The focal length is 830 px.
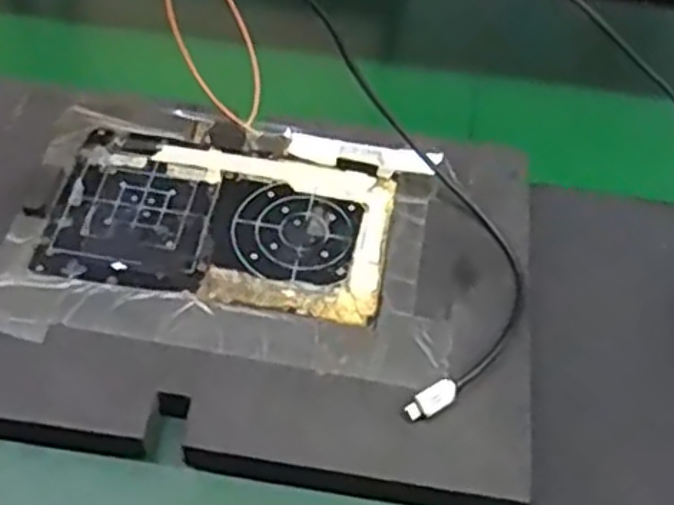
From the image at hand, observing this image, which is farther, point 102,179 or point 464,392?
point 102,179

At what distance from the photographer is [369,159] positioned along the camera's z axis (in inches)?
22.18

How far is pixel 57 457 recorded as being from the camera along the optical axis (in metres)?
0.439

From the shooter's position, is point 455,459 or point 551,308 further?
point 551,308

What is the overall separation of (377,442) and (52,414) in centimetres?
17.4

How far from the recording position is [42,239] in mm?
507

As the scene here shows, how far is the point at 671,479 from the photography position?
503 millimetres

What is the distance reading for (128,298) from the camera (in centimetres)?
48.6

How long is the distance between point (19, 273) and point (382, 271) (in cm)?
21.9

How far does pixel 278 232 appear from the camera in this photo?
52.9cm

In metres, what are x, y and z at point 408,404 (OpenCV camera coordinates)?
(0.039, 0.082, 0.450)

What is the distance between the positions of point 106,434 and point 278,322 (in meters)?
0.115

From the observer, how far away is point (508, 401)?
18.10 inches

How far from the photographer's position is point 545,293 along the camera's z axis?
554mm

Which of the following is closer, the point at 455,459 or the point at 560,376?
the point at 455,459

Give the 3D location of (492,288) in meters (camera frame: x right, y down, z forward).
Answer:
(0.094, 0.022, 0.508)

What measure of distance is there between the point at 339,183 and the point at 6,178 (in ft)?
0.706

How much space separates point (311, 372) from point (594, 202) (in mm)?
251

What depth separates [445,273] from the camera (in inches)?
20.29

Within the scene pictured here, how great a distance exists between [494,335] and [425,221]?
0.096m

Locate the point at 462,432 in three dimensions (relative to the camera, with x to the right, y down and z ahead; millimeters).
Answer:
(68, 98, 450)
